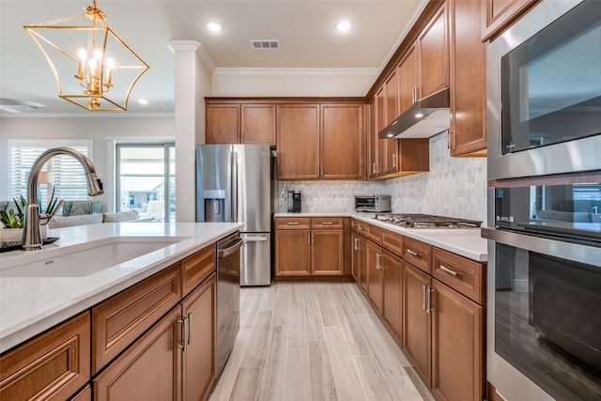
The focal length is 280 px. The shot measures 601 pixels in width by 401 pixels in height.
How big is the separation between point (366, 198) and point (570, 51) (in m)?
3.24

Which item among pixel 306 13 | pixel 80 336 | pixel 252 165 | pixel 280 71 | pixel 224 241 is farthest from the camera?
pixel 280 71

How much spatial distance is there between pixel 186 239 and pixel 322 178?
2721 millimetres

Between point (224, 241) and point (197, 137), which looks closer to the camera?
point (224, 241)

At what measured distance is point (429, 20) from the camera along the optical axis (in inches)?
82.0

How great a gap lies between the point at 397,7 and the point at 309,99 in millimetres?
1485

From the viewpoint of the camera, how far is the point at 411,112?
1.96 m

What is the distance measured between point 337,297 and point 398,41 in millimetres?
3011

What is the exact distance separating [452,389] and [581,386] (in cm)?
68

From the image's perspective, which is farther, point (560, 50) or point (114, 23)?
point (114, 23)

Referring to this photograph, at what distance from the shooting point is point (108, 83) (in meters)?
2.34

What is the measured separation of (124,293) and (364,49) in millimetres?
3656

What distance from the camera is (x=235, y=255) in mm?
2043

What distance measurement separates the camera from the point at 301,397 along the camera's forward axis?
5.14 feet

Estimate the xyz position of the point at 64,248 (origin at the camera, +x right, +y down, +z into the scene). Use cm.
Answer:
(-98, 20, 116)

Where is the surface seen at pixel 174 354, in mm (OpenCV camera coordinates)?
(-478, 583, 1055)

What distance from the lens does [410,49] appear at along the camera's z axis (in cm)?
243

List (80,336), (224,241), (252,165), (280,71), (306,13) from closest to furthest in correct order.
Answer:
(80,336)
(224,241)
(306,13)
(252,165)
(280,71)

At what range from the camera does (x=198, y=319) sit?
1.32m

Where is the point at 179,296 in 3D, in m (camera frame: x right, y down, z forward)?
(-0.48, 0.38, 1.11)

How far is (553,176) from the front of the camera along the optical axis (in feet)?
2.63

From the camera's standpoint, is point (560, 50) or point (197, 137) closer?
point (560, 50)

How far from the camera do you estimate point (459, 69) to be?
5.37 feet
